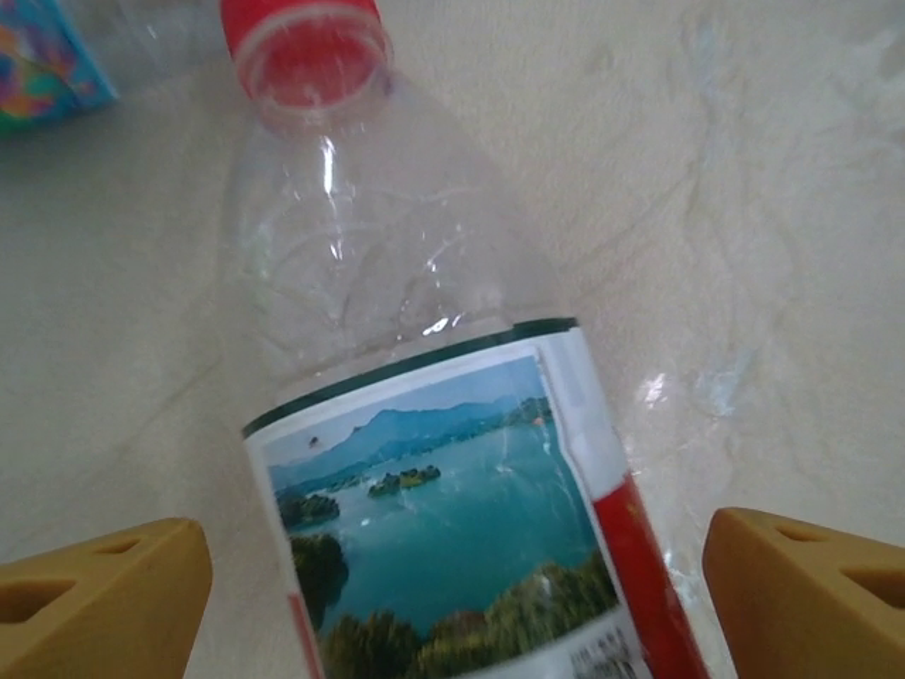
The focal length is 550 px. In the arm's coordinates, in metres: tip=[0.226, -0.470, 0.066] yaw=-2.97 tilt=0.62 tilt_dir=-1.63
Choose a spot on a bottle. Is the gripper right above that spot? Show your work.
Bottle: at (454, 509)
Going straight down, the gripper lands at: (451, 537)
Offset right in the image: about -0.004 m
Offset up in the image: about 0.009 m
Image right, in the arm's axes = (cos(yaw), sin(yaw)) = (cos(-2.97), sin(-2.97)) = (-0.985, -0.171)
Image up, in the arm's axes = (-sin(yaw), cos(yaw)) = (0.171, -0.985)
Move = offset right * image right + offset up * image up = -0.004 * (-0.985, -0.171) + 0.009 * (0.171, -0.985) = (0.005, -0.008) m
Goal = tip + move = (0.226, -0.470) + (0.005, -0.008) = (0.231, -0.478) m
Length of the move = sqrt(0.005^2 + (-0.008)^2) = 0.009 m
Lined up (within 0.02 m)? 0.009 < 0.02, so yes
